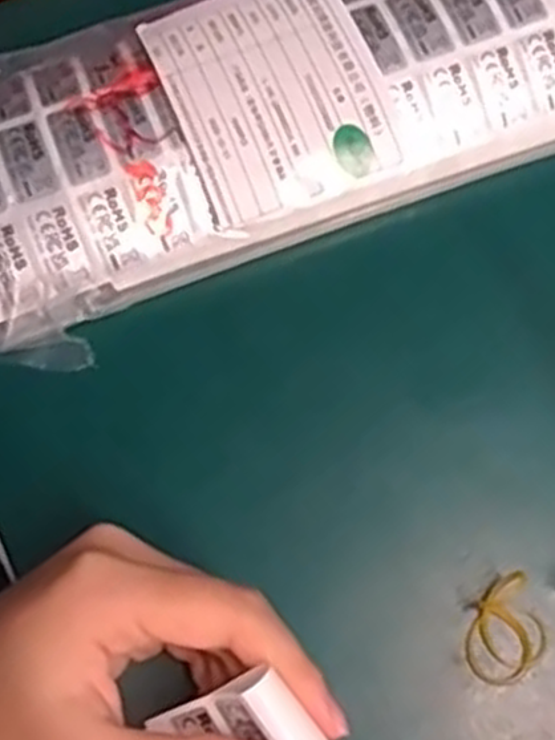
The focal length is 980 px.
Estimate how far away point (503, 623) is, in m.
0.306
